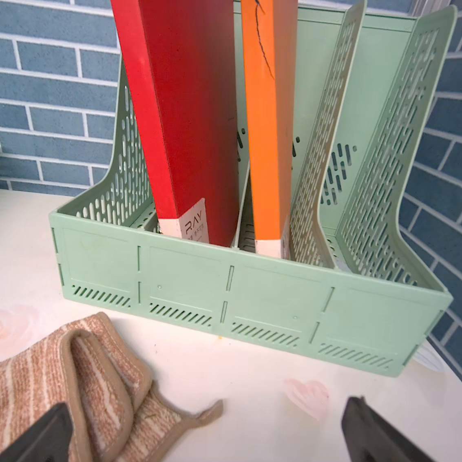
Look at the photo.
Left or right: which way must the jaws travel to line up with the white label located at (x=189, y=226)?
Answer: left
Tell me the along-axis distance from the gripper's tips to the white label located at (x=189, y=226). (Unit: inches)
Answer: 6.9 in
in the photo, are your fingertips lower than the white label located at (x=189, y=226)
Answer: yes
